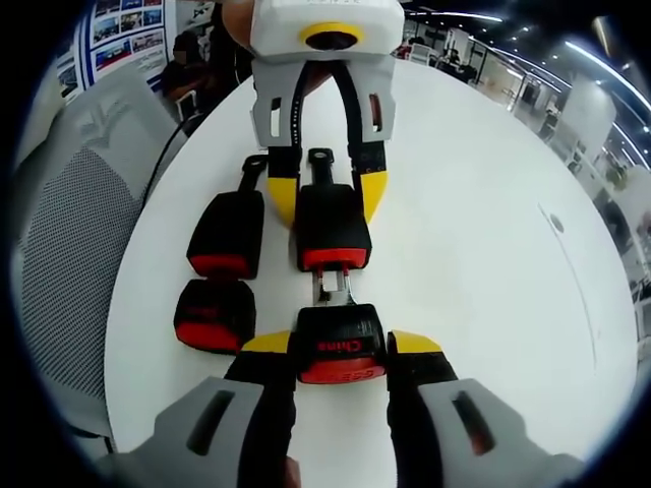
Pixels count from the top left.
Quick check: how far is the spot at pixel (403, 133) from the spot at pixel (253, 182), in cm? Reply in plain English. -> The real-world distance between the spot at pixel (403, 133) and the spot at pixel (253, 182) is approximately 24.2 centimetres.
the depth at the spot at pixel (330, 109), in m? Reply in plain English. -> Measured from the camera, the spot at pixel (330, 109) is 0.340 metres away.
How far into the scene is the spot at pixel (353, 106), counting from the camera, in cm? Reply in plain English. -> The camera sees the spot at pixel (353, 106) at a depth of 12.6 centimetres.
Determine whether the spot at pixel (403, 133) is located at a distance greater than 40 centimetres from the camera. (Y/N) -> N
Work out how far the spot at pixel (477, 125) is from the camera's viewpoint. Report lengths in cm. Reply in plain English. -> In this image, the depth of the spot at pixel (477, 125) is roughly 37.5 centimetres.
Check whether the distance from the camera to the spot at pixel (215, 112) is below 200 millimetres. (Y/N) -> N
